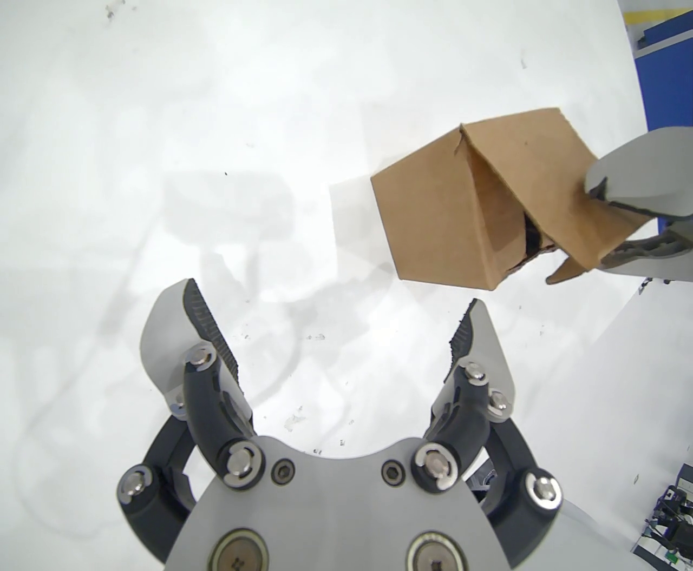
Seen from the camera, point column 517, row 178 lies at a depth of 105 mm.
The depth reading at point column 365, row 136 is 178 mm.
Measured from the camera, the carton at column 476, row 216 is 120 mm away.
